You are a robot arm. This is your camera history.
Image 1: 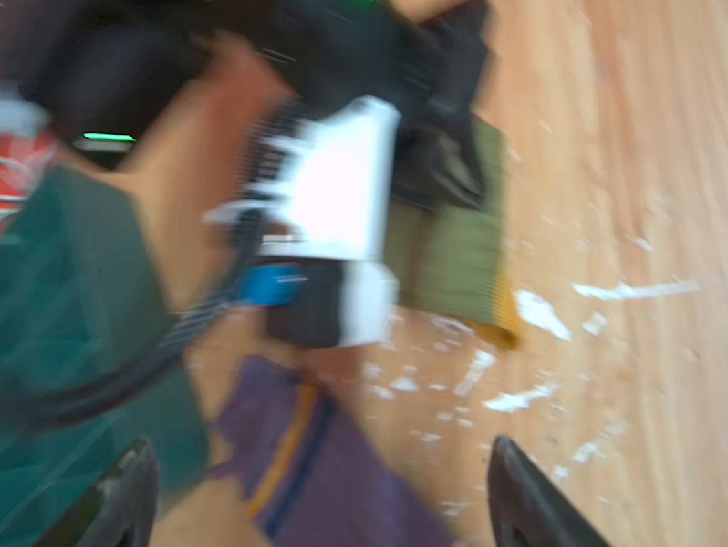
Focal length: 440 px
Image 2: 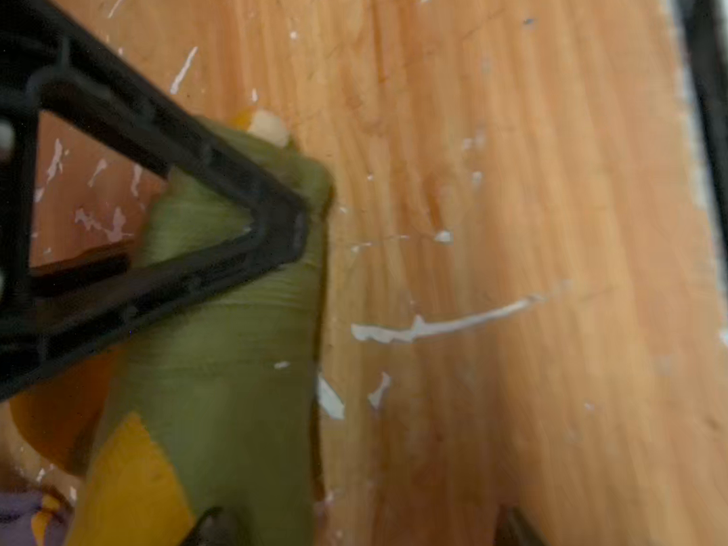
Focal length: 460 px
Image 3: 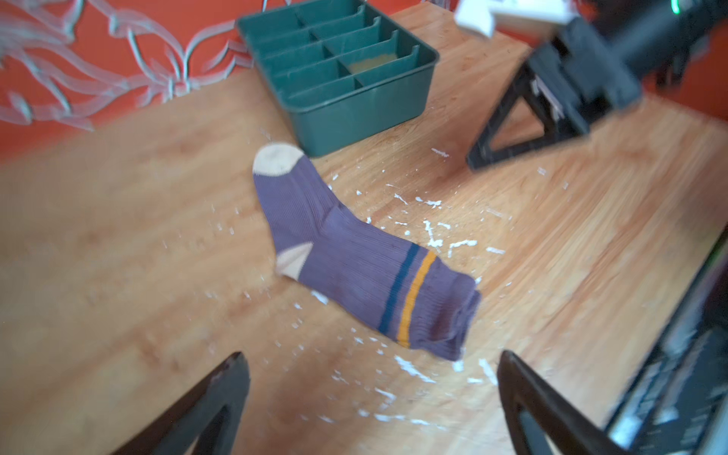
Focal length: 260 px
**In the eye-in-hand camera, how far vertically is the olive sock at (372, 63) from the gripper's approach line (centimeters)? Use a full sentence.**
To bring the jaws onto the olive sock at (372, 63) vertically in the wrist view, the gripper should travel 11.4 cm up.

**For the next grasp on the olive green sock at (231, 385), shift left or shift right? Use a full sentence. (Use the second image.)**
Relative to my fingers, the olive green sock at (231, 385) is on my left.

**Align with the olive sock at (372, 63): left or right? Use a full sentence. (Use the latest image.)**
The lateral correction needed for the olive sock at (372, 63) is to the right.

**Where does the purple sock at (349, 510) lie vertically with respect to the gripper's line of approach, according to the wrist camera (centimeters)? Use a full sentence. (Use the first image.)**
Looking through the wrist camera, the vertical separation between the gripper's forward line and the purple sock at (349, 510) is 18.0 cm down.

